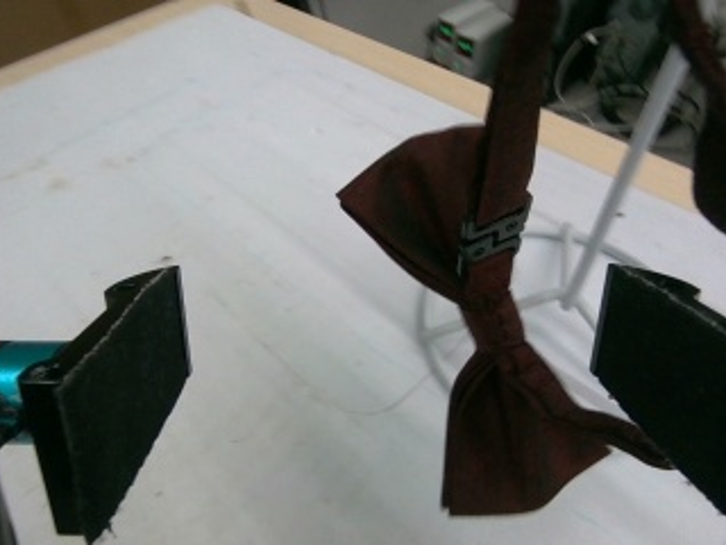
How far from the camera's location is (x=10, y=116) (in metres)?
0.410

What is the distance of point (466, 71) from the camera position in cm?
164.5

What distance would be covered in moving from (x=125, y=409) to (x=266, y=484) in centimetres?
15.7

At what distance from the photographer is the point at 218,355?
25.6 centimetres

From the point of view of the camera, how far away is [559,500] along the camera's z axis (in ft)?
0.683

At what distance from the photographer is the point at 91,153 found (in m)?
0.372

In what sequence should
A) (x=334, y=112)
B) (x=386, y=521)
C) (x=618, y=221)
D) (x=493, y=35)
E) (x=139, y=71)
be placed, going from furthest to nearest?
(x=493, y=35) → (x=139, y=71) → (x=334, y=112) → (x=618, y=221) → (x=386, y=521)

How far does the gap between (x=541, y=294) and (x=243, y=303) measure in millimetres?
165

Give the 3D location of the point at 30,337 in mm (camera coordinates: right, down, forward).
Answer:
(-186, 36, 265)

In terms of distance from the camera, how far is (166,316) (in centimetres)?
9.1

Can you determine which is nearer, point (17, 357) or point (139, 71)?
point (17, 357)

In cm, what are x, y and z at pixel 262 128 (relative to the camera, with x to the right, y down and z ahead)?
(-8.0, -11.4, 38.7)

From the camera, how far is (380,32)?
199.4 centimetres

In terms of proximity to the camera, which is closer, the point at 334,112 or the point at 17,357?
the point at 17,357

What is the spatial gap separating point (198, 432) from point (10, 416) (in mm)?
178

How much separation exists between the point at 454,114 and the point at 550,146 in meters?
0.076

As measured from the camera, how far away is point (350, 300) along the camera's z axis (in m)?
0.277
